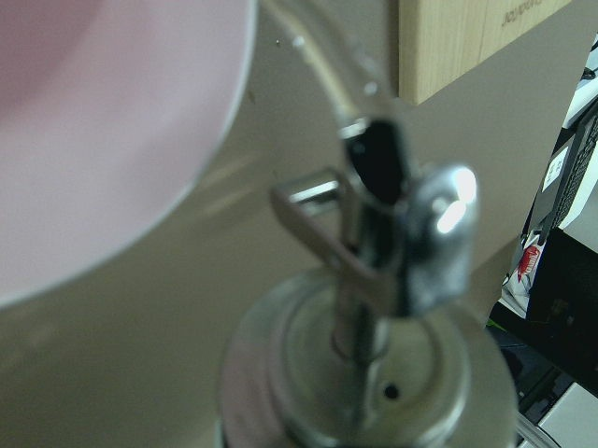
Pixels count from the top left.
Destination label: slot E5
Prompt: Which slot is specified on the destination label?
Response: The destination label specifies slot E5.

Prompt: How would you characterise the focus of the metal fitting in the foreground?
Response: Blurred and out of focus.

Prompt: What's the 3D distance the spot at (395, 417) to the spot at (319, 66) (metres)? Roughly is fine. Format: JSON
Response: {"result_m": 0.18}

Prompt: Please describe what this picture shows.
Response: The picture shows a close-up of a blurred metal fitting with a translucent tube on top, above a grey-brown surface, with a smooth pale pink object on the left, a piece of light wood at the top and assorted items on the right.

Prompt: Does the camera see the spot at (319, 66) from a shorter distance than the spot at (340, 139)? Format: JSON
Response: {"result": true}

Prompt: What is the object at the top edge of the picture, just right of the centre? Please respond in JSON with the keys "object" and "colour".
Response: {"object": "wooden block or board", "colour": "light tan"}

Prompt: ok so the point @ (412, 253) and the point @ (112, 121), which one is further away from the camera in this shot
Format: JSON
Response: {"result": "point @ (412, 253)"}

